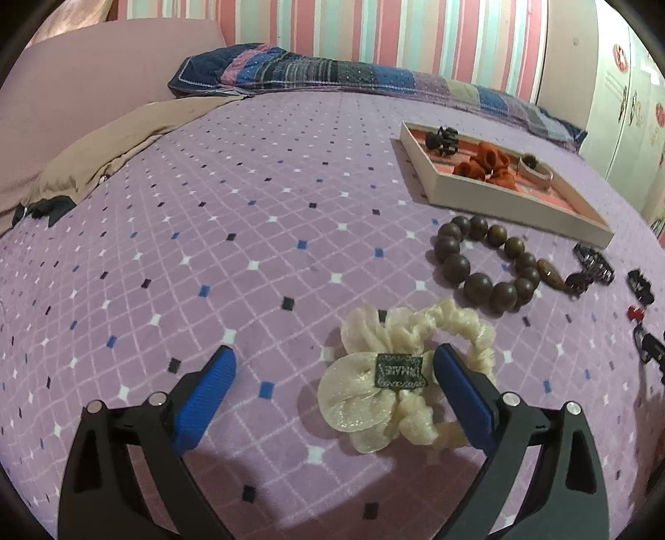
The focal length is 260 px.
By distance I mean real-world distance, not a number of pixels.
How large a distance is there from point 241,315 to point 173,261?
77 mm

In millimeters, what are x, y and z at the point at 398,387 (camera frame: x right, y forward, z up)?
(27, 95, -47)

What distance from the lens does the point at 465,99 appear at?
2.724 ft

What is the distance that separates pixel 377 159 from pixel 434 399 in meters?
0.292

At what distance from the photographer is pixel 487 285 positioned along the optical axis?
0.139 m

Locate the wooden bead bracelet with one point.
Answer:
(482,261)

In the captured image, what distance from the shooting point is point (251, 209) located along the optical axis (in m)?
0.208

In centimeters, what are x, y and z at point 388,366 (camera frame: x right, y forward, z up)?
(2.3, 10.0, -3.9)

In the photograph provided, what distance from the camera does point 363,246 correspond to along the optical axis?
0.179 metres

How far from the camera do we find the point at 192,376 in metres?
0.080

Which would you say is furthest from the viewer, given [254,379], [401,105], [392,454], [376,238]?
[401,105]

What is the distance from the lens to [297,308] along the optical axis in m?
0.140

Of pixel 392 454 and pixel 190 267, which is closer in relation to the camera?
pixel 392 454

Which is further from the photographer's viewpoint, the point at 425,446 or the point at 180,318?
the point at 180,318

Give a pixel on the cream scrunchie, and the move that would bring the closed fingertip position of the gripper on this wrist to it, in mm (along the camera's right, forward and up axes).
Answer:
(410,376), offset (33, -32, -9)

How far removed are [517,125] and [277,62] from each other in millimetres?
1199

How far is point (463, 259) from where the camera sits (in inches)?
5.96

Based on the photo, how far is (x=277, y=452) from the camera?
8.7 cm

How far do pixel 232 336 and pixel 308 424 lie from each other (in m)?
0.060
